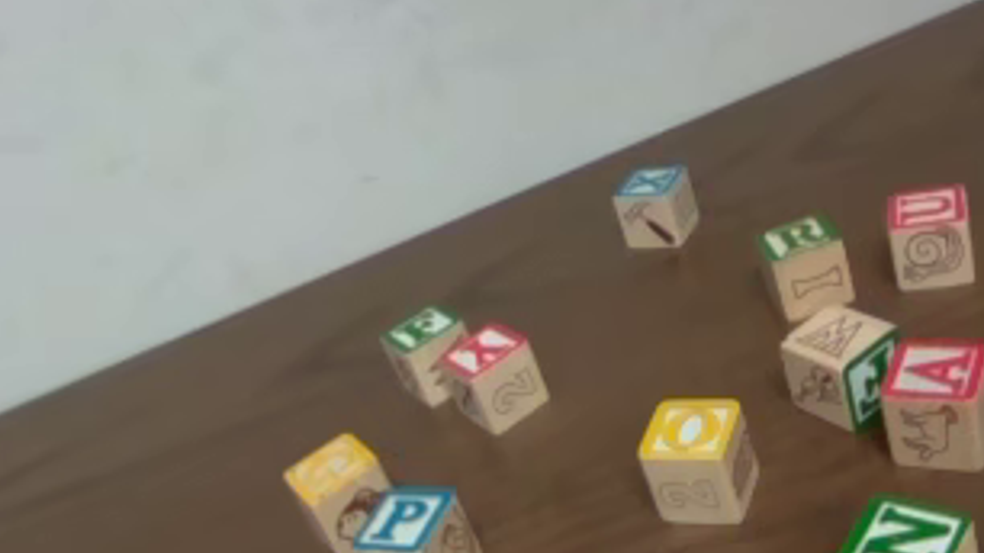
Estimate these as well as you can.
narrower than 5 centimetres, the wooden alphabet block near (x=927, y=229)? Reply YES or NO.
YES

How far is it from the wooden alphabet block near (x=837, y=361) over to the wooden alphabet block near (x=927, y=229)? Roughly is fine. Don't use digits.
nine centimetres

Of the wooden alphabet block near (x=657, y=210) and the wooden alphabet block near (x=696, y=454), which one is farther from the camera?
the wooden alphabet block near (x=657, y=210)

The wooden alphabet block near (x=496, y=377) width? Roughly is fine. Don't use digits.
three centimetres

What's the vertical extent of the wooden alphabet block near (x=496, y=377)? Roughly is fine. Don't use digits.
three centimetres

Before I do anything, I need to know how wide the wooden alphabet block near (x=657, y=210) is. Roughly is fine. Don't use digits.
four centimetres

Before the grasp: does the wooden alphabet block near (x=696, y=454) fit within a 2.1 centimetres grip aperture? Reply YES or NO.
NO

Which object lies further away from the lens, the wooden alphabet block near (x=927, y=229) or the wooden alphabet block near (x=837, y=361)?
the wooden alphabet block near (x=927, y=229)

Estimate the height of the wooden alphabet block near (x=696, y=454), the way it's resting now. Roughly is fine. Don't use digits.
three centimetres

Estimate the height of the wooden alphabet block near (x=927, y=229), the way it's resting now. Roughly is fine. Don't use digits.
three centimetres

